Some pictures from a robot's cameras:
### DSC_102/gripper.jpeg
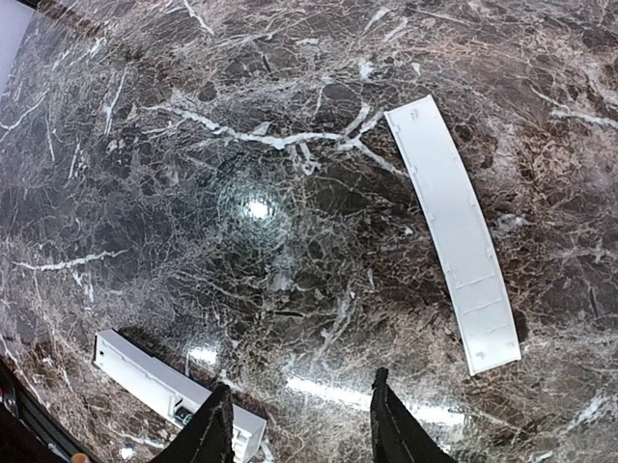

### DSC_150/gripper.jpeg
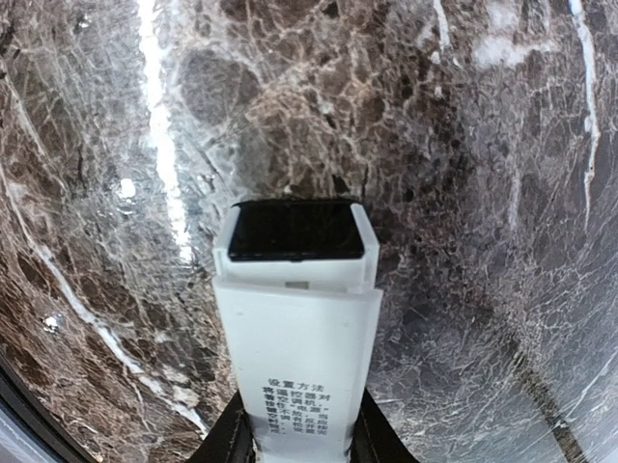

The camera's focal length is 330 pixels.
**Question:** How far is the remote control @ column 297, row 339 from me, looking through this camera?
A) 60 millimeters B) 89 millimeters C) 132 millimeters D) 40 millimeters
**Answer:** A

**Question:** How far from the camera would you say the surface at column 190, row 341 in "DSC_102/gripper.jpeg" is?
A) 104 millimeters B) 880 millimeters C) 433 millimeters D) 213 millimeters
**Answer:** D

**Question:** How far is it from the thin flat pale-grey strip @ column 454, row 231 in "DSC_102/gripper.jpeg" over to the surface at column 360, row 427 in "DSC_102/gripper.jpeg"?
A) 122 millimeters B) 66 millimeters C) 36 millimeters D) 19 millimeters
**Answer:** A

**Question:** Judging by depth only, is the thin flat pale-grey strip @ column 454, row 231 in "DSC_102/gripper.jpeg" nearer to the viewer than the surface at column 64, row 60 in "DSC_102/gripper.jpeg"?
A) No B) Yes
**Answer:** B

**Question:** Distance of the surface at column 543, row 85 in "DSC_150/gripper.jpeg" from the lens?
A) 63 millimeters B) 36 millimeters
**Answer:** A

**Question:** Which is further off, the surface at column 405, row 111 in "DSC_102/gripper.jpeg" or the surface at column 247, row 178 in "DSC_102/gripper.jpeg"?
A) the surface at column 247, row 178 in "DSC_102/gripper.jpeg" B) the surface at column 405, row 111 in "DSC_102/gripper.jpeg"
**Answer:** A

